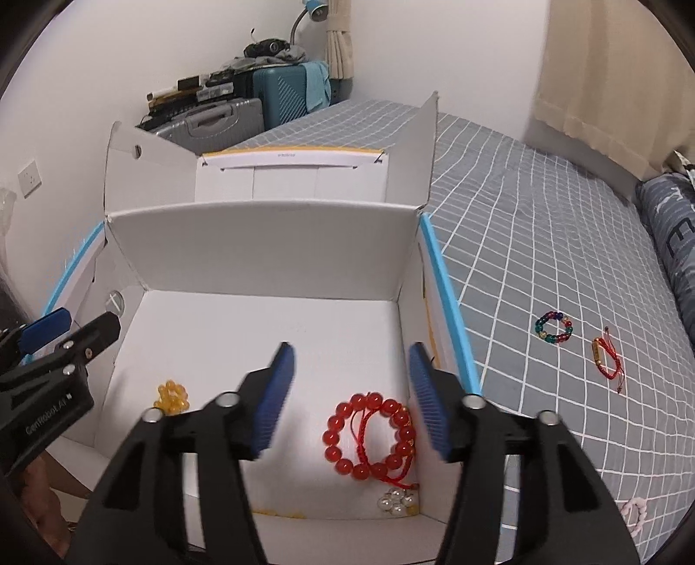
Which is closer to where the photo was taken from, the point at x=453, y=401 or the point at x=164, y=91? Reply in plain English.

In the comparison between the point at x=453, y=401 and the point at x=164, y=91, the closer to the camera is the point at x=453, y=401.

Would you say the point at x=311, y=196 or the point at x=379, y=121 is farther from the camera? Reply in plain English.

From the camera's viewpoint, the farther of the point at x=311, y=196 and the point at x=379, y=121 is the point at x=379, y=121.

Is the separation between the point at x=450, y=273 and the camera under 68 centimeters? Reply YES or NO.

YES

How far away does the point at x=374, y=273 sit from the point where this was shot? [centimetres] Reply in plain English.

From where the picture was taken, the point at x=374, y=273 is about 26.6 centimeters away.

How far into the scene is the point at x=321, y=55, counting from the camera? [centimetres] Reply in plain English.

From where the picture was taken, the point at x=321, y=55 is about 90.9 centimeters away.

